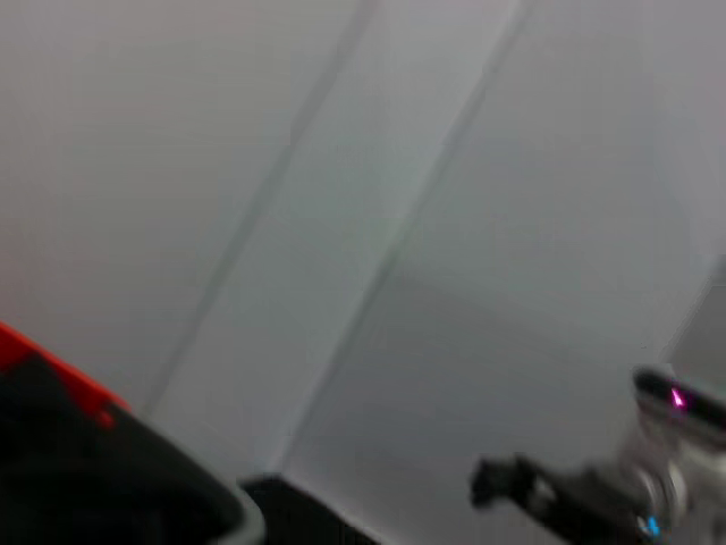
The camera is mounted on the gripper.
dist the surface at 549,86 to the surface at 343,409: 53.7 centimeters.
camera depth of the surface at 258,410: 85.3 centimeters.
3D dist the surface at 463,351 to the surface at 419,69: 40.4 centimeters.
